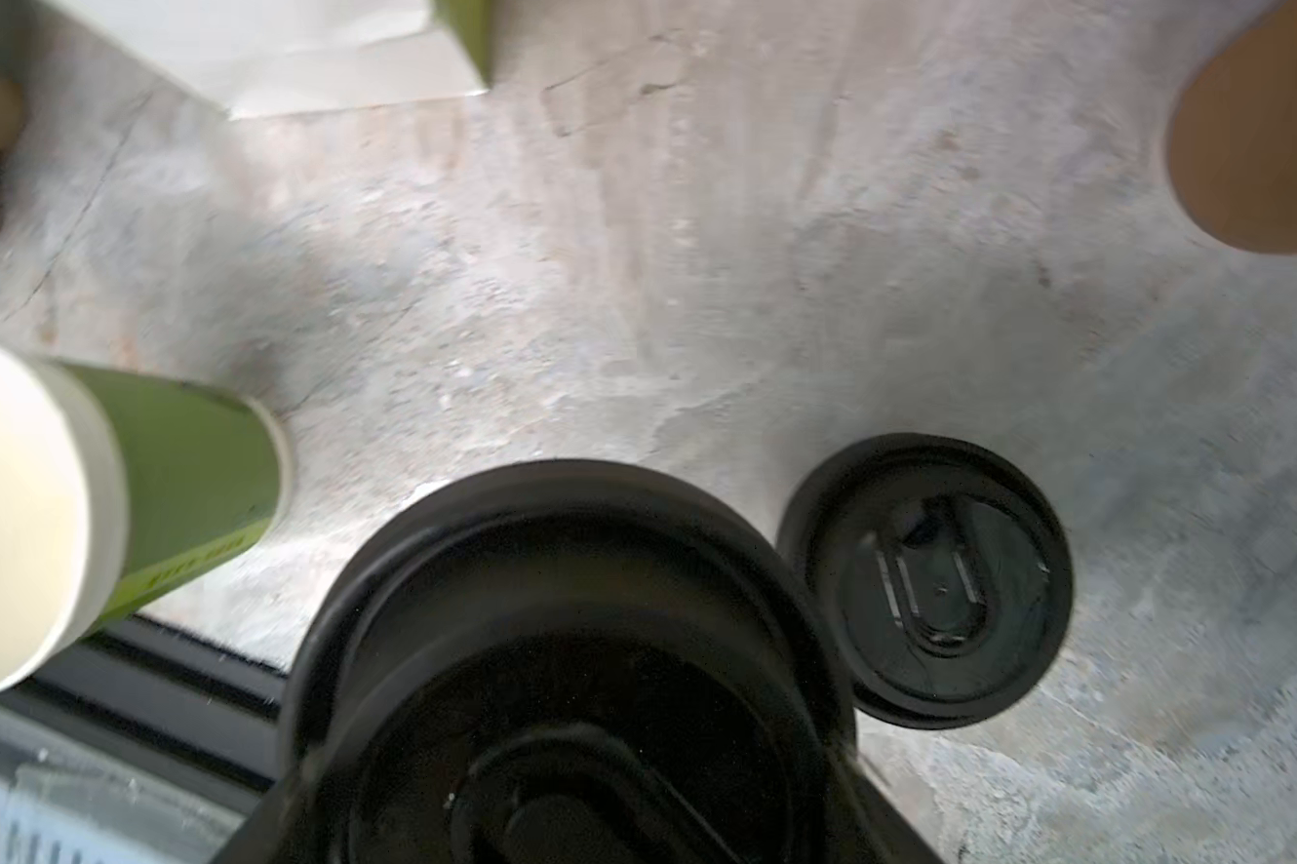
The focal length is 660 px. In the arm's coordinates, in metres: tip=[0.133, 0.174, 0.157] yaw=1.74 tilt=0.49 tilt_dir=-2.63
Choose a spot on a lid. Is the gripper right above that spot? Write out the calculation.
Lid: pixel (560, 613)
Spot straight below the gripper: (562, 793)
Offset right in the image: about 0.003 m
Offset up in the image: about 0.029 m
Image right, in the arm's axes = (cos(yaw), sin(yaw)) = (cos(1.74), sin(1.74)) = (-0.168, 0.986)
Image up, in the arm's axes = (-sin(yaw), cos(yaw)) = (-0.986, -0.168)
Move = offset right * image right + offset up * image up = 0.003 * (-0.168, 0.986) + 0.029 * (-0.986, -0.168) = (-0.029, -0.002) m
New position = tip + move = (0.133, 0.174) + (-0.029, -0.002) = (0.104, 0.172) m
Length of the move = sqrt((-0.029)^2 + (-0.002)^2) = 0.029 m
Lined up (within 0.02 m)? 0.029 >= 0.02, so no
